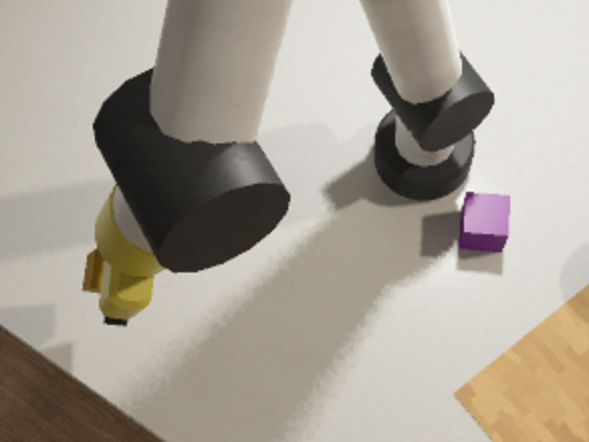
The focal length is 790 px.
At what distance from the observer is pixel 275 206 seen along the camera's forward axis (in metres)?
0.39

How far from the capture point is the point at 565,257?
0.70 metres

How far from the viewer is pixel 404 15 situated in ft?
1.62

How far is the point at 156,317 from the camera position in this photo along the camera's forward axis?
71.3 centimetres

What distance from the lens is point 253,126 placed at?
0.38 meters

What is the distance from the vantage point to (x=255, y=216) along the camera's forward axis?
387mm

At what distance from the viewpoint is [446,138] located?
0.65 meters

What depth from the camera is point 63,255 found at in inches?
29.36

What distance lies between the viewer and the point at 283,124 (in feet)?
2.57
